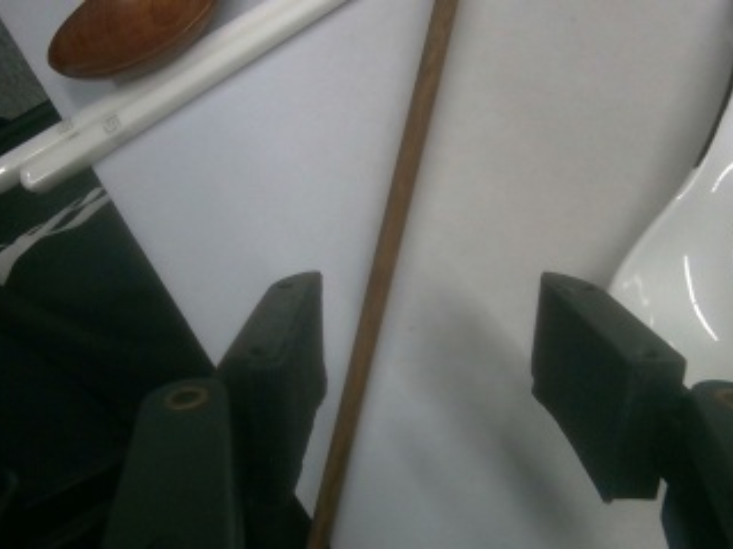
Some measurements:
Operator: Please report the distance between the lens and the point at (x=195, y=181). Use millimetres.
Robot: The depth is 152 millimetres.
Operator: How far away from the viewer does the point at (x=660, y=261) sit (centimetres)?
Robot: It's about 11.8 centimetres away.
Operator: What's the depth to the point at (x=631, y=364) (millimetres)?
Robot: 68 millimetres, roughly.
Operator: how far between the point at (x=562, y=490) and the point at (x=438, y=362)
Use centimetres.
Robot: Somewhere around 4.4 centimetres.
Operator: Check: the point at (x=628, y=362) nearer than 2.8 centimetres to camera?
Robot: No.
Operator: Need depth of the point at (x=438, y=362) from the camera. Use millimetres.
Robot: About 133 millimetres from the camera.
